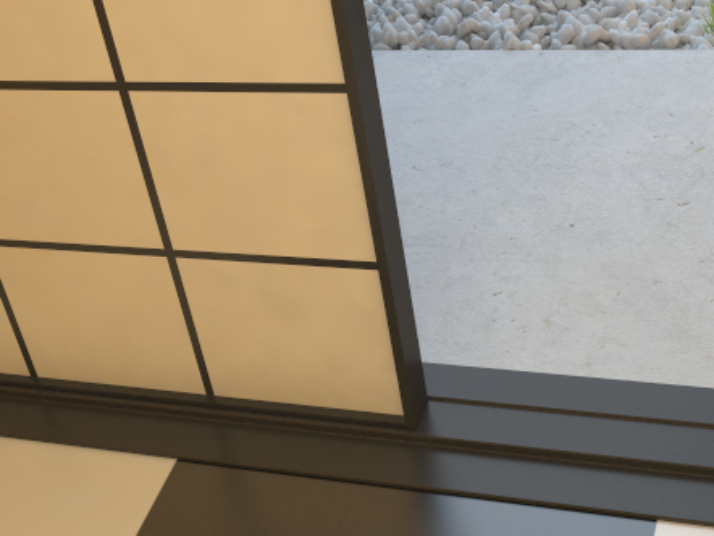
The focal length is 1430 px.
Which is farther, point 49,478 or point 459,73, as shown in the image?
point 459,73

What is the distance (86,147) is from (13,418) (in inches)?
20.0

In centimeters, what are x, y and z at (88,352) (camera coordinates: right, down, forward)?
(-40, 13, 209)

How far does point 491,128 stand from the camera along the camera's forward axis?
2829mm

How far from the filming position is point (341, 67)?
165 centimetres

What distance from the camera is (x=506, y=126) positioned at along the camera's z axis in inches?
111

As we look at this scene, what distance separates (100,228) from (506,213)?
91 cm

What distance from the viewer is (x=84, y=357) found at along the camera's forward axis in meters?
2.10

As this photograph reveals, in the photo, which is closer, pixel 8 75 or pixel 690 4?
pixel 8 75

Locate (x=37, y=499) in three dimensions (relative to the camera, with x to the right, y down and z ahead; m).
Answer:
(-0.45, 0.33, 1.98)

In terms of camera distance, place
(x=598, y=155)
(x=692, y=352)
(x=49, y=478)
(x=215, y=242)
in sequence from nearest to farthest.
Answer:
(x=215, y=242)
(x=49, y=478)
(x=692, y=352)
(x=598, y=155)

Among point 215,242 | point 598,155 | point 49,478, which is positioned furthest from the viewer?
point 598,155

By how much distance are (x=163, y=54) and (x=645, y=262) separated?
104cm

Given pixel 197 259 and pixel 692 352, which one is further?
pixel 692 352

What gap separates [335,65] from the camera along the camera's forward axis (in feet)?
5.42

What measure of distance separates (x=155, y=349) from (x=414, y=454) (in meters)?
0.40

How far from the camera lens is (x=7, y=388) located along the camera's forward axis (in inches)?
85.1

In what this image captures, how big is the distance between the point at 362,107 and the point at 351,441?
531 mm

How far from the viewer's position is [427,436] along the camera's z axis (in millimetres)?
1946

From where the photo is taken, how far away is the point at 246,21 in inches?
64.9

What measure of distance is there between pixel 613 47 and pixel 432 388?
127cm

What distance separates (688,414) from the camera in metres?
1.93

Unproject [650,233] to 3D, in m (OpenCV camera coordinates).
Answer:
(0.49, -0.06, 2.49)
